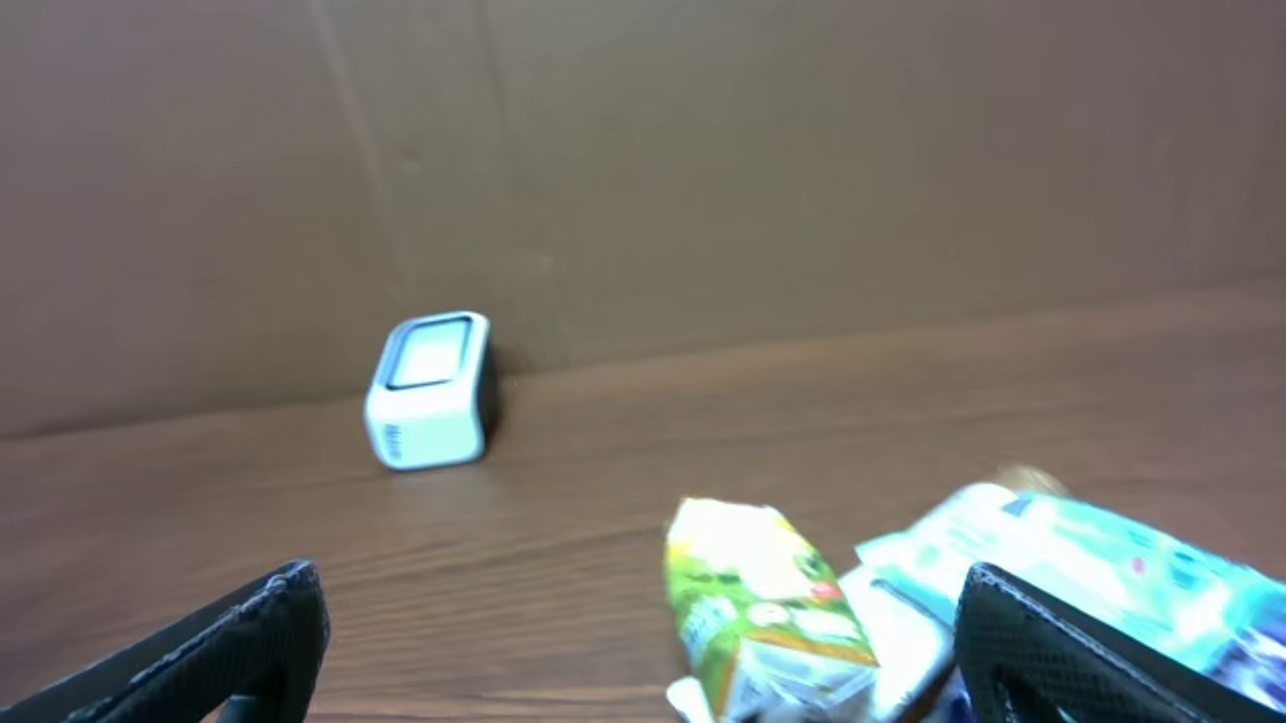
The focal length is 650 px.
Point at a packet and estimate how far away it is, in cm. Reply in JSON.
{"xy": [784, 663], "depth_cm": 23.5}
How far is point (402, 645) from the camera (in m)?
0.367
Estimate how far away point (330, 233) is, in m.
0.641
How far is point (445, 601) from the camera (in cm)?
39.3
